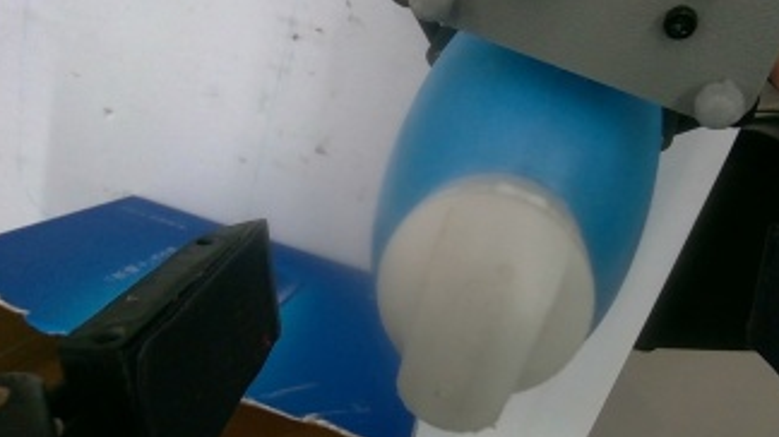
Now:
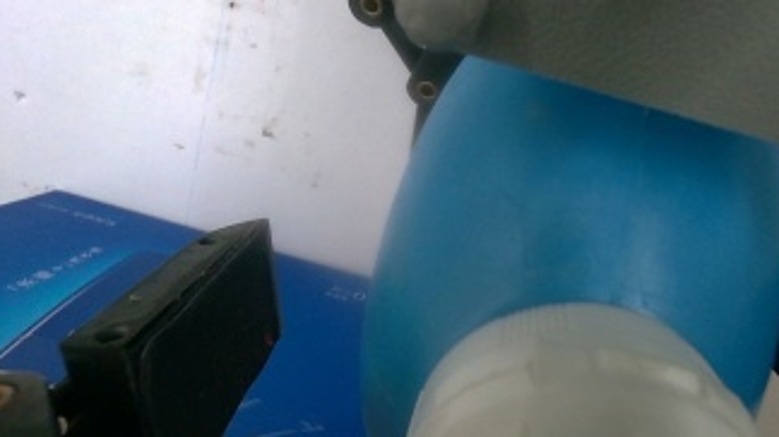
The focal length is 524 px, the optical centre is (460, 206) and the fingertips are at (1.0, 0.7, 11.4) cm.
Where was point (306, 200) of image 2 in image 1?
[353, 212]
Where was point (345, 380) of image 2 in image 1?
[387, 372]
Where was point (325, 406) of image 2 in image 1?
[369, 392]
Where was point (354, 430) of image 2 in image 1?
[394, 413]
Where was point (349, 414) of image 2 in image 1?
[389, 400]
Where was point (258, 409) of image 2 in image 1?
[315, 390]
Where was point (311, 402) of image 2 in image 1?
[357, 387]
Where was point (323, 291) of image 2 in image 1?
[366, 295]
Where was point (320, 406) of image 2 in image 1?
[365, 392]
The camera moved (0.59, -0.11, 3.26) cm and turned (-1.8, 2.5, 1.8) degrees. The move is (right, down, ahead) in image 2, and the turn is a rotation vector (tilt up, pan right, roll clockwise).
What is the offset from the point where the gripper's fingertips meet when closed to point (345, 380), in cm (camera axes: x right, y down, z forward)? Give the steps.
Same point in image 1: (387, 372)
Lens distortion: small
Without the rotation = (387, 372) rotated by (1.8, -2.5, -1.8) degrees = (369, 358)
Shift in x = 369 - 345 = 24 px
Pixels from centre = 369 - 460 = -91 px
Depth = (focal length × move right - pixels from centre × move ahead) / shift = (524 × 0.59 - (-91) × 3.26) / 24 = (309.16 - (-296.66)) / 24 = 605.82 / 24 = 25.2 cm
Right of the camera = (x - centre x) × depth / focal length = (345 - 460) × 25.2 / 524 = -5.5 cm
Down from the camera = (y - centre y) × depth / focal length = (380 - 206) × 25.2 / 524 = 8.4 cm
From the fingertips = (right, down, depth) - fingertips = (-5.5, 8.4, 25.2) - (1.0, 0.7, 11.4) = (-6.5, 7.7, 13.8) cm
Is that point where the fingertips would close? no
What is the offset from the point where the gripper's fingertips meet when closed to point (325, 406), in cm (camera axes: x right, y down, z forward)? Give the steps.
Same point in image 1: (369, 392)
Lens distortion: small
Without the rotation = (369, 392) rotated by (1.8, -2.5, -1.8) degrees = (352, 378)
Shift in y = 378 - 406 = -28 px
Pixels from centre = 378 - 206 = 172 px
Depth = (focal length × move down - pixels from centre × move ahead) / shift = (524 × (-0.11) - 172 × 3.26) / (-28) = (-57.64 - 560.72) / (-28) = -618.36 / (-28) = 22.1 cm
Right of the camera = (x - centre x) × depth / focal length = (325 - 460) × 22.1 / 524 = -5.7 cm
Down from the camera = (y - centre y) × depth / focal length = (406 - 206) × 22.1 / 524 = 8.4 cm
From the fingertips = (right, down, depth) - fingertips = (-5.7, 8.4, 22.1) - (1.0, 0.7, 11.4) = (-6.7, 7.7, 10.7) cm
Is that point where the fingertips would close? no
